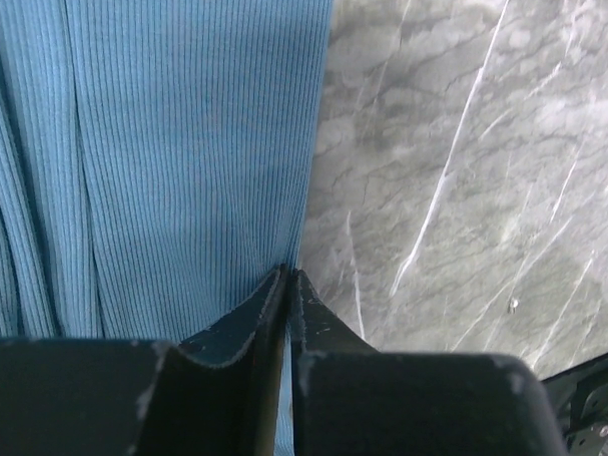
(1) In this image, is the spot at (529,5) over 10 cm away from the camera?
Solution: Yes.
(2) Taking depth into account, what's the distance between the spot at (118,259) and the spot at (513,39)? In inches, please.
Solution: 6.5 in.
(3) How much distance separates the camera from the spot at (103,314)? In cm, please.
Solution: 13.4 cm.
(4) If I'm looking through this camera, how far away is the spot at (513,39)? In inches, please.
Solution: 5.9 in.
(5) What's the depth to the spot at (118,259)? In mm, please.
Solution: 129 mm.
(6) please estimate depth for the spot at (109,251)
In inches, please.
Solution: 5.0 in.
